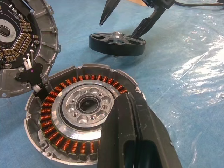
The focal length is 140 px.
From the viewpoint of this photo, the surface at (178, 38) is 27 cm away.
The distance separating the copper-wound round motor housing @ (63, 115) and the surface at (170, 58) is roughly 19 cm.
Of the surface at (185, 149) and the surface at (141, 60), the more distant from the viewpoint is the surface at (141, 60).
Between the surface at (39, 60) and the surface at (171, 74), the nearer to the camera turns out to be the surface at (39, 60).
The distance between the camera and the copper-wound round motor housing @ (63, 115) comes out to 11 cm.
